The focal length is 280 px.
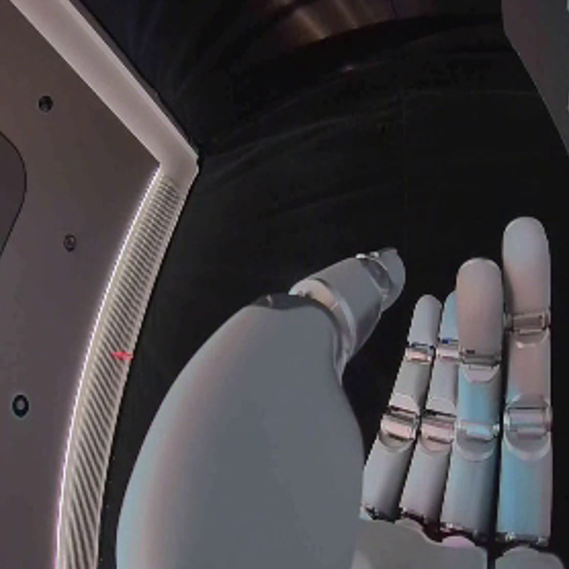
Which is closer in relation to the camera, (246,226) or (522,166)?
(522,166)

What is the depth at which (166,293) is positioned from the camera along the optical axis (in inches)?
54.08

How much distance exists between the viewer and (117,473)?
114.0 cm

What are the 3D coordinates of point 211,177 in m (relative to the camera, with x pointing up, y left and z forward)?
(0.494, 0.419, 1.566)

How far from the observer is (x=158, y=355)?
1.221m

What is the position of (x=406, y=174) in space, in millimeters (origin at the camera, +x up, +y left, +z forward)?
(278, -352, 775)

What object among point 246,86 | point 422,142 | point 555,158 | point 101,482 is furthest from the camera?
point 246,86

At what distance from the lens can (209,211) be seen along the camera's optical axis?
1.403 meters

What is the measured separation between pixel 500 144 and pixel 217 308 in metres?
1.046

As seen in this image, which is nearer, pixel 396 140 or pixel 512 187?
pixel 512 187

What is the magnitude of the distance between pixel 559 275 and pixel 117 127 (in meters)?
2.221

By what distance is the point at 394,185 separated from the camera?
78.5cm

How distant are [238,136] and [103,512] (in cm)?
179.0

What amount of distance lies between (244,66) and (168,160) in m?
0.730

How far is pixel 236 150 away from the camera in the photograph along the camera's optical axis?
1.511m

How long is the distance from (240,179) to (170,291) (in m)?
0.546

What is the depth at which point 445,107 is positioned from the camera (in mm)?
794

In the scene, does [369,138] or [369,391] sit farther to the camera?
[369,138]

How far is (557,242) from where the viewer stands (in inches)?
17.38

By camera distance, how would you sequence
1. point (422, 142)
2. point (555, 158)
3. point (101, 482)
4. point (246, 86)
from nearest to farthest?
point (555, 158), point (422, 142), point (101, 482), point (246, 86)

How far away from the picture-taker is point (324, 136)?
108.7 centimetres

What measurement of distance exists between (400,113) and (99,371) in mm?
1665

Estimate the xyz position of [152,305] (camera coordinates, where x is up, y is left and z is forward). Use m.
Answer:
(-0.068, 0.710, 1.433)
